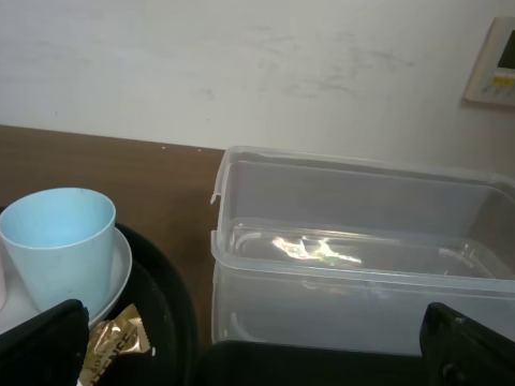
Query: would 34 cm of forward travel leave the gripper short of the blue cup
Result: no
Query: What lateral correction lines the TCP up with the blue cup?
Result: Around 16.5 cm left.
